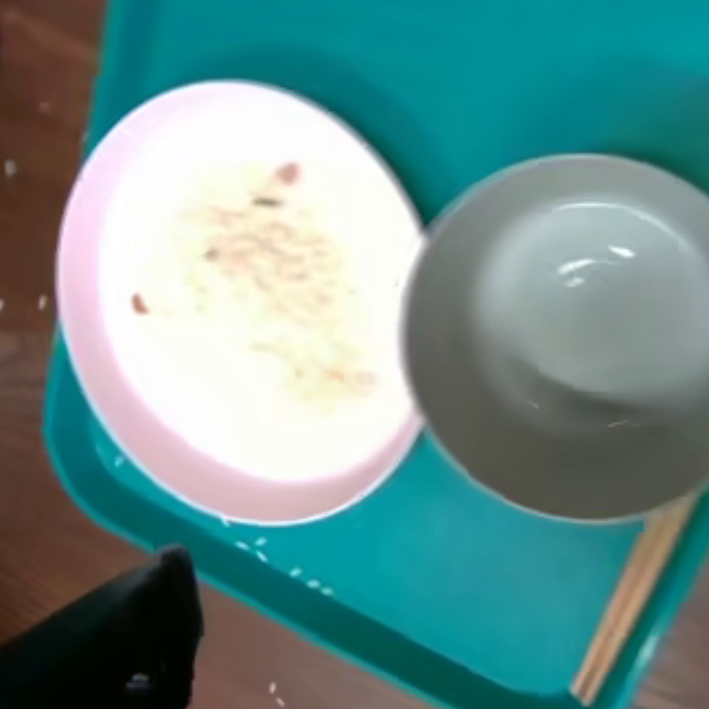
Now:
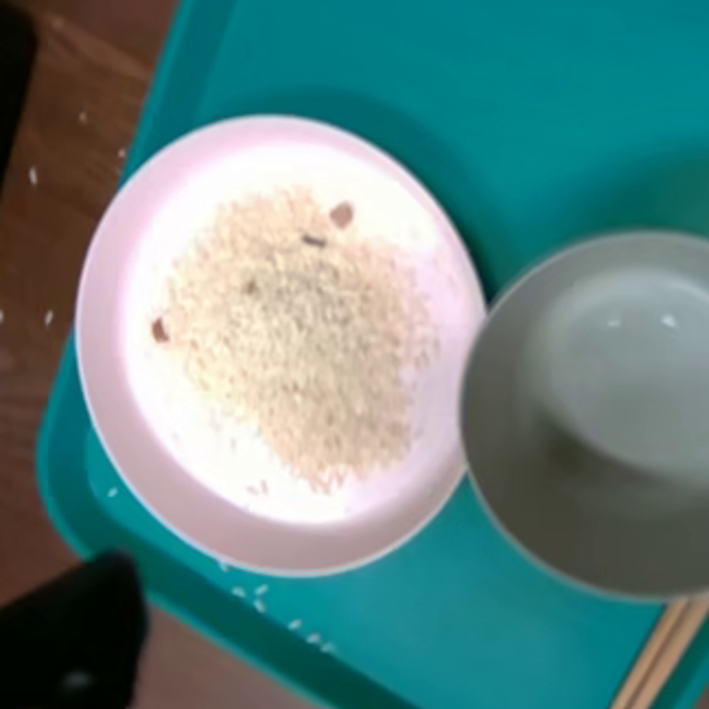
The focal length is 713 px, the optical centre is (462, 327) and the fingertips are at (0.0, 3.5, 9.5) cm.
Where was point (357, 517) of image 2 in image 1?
[334, 464]
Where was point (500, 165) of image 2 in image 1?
[436, 107]
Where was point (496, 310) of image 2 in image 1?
[426, 254]
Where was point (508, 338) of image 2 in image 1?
[450, 280]
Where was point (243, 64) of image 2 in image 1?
[186, 32]
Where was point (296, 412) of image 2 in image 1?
[268, 369]
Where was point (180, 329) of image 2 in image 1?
[155, 300]
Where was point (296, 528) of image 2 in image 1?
[281, 480]
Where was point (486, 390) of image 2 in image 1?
[432, 337]
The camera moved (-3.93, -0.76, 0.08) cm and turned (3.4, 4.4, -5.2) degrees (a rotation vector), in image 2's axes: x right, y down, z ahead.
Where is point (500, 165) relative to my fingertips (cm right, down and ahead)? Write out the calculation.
Same point in image 1: (436, 107)
Lens distortion: small
Without the rotation = (436, 107) rotated by (-3.4, -4.4, 5.2) degrees = (400, 148)
Disparity in x = 400 - 500 = -100 px
Pixels from centre = 400 - 462 = -62 px
Depth = (focal length × move right - pixels from centre × move ahead) / disparity = (713 × (-3.93) - (-62) × 0.08) / (-100) = (-2802.09 - (-4.96)) / (-100) = -2797.13 / (-100) = 28.0 cm
Right of the camera = (x - centre x) × depth / focal length = (500 - 462) × 28.0 / 713 = 1.5 cm
Down from the camera = (y - centre y) × depth / focal length = (165 - 327) × 28.0 / 713 = -6.4 cm
Offset = (right, down, depth) - fingertips = (1.5, -6.4, 28.0) - (0.0, 3.5, 9.5) = (1.5, -9.9, 18.5) cm
If I closed now, would that point be between the fingertips? no
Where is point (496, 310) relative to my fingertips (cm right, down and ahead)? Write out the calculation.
Same point in image 1: (426, 254)
Lens distortion: small
Without the rotation = (426, 254) rotated by (-3.4, -4.4, 5.2) degrees = (376, 291)
Disparity in x = 376 - 496 = -120 px
Pixels from centre = 376 - 462 = -86 px
Depth = (focal length × move right - pixels from centre × move ahead) / disparity = (713 × (-3.93) - (-86) × 0.08) / (-120) = (-2802.09 - (-6.88)) / (-120) = -2795.21 / (-120) = 23.3 cm
Right of the camera = (x - centre x) × depth / focal length = (496 - 462) × 23.3 / 713 = 1.1 cm
Down from the camera = (y - centre y) × depth / focal length = (310 - 327) × 23.3 / 713 = -0.6 cm
Offset = (right, down, depth) - fingertips = (1.1, -0.6, 23.3) - (0.0, 3.5, 9.5) = (1.1, -4.1, 13.8) cm
If I closed now, would that point be between the fingertips? no
